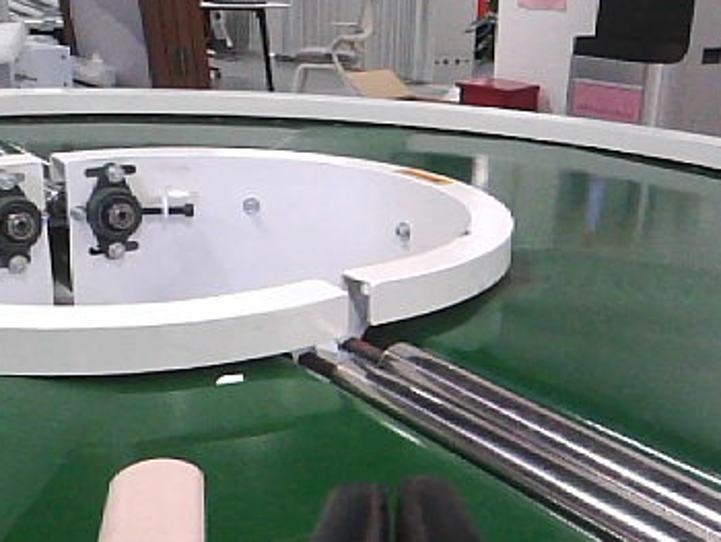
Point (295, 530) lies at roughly 47.7 cm from the camera.
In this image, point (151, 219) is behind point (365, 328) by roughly 44.0 cm.
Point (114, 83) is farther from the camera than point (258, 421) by 168.0 cm.
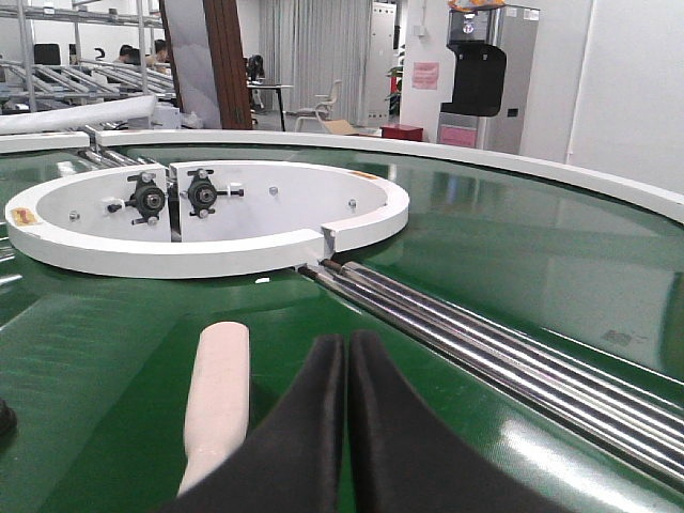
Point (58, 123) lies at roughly 178.2 cm from the camera.
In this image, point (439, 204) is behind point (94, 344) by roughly 56.1 cm.
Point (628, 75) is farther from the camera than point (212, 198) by 204.3 cm.
